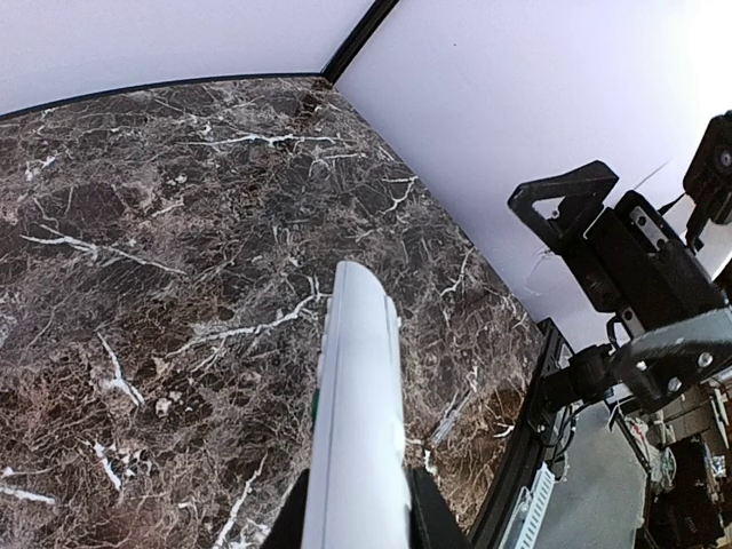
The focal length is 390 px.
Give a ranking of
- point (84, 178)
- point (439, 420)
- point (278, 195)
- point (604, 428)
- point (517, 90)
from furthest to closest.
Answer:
1. point (604, 428)
2. point (517, 90)
3. point (278, 195)
4. point (439, 420)
5. point (84, 178)

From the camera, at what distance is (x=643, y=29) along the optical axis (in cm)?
45.6

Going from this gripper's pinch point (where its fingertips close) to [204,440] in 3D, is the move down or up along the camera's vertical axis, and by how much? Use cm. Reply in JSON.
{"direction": "down", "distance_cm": 8.2}

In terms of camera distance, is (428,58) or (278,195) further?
(428,58)

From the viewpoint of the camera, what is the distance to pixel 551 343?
0.721 meters

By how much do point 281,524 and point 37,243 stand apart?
35.6 centimetres

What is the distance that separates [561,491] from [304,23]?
916 millimetres

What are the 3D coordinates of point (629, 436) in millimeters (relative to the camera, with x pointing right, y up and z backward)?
(684, -400, -762)

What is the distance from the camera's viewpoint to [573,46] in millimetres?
543

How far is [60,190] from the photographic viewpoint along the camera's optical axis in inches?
12.26

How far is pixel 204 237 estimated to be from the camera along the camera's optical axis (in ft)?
1.288

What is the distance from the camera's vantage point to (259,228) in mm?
445

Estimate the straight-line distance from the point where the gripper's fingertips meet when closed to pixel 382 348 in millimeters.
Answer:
37

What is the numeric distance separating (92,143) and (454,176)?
2.160 feet

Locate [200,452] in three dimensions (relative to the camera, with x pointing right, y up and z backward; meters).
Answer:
(-0.128, -0.144, -0.283)

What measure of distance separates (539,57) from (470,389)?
58.7cm

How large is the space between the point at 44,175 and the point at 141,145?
4.95 inches

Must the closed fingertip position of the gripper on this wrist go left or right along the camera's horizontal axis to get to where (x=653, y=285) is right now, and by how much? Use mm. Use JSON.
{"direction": "right", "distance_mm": 168}

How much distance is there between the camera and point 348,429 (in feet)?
0.247

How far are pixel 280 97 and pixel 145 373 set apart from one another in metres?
0.509

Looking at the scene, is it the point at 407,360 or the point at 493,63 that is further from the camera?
the point at 493,63

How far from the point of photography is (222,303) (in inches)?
14.50

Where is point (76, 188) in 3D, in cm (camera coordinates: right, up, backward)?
(-28.7, 9.0, -32.5)

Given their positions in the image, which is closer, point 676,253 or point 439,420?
point 676,253

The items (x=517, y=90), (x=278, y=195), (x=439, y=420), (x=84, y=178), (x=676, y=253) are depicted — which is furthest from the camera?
(x=517, y=90)

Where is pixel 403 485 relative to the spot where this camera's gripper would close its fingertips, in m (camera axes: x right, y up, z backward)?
(0.007, 0.012, 0.021)

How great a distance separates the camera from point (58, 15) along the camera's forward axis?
0.905 ft
